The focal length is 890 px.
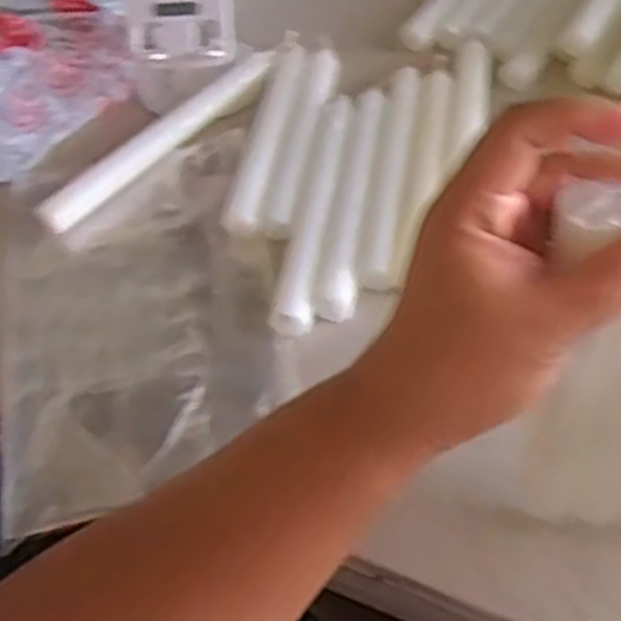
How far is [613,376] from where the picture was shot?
1.075ft

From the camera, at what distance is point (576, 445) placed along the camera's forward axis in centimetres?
36.8

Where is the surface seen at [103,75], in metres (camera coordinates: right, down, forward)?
(-0.147, -0.170, 0.643)

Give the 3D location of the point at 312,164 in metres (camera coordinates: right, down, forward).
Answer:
(0.002, -0.096, 0.576)

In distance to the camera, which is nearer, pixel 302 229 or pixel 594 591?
pixel 594 591

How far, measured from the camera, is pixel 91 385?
502 millimetres

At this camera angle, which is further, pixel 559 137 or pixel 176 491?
pixel 176 491

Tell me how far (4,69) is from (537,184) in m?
0.438

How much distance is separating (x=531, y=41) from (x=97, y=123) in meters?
0.324

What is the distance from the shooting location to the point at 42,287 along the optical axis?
553 mm

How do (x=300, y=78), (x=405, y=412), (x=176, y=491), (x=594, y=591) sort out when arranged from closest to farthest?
1. (x=405, y=412)
2. (x=176, y=491)
3. (x=594, y=591)
4. (x=300, y=78)

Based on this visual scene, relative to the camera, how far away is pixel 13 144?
23.93 inches

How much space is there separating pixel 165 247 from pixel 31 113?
146 mm

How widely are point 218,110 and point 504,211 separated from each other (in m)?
0.387

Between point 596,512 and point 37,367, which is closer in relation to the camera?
point 596,512

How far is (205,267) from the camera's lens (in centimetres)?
54.0

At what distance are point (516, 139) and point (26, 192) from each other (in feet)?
1.408

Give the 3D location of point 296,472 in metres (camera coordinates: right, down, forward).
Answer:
(-0.004, 0.053, 0.308)

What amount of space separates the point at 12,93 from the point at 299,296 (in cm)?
24.9

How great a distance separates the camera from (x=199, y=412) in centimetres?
46.5

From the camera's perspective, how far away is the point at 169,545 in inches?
12.48

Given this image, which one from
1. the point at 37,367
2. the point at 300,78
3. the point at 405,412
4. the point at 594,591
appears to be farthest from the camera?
the point at 300,78

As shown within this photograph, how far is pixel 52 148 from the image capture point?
0.630 metres
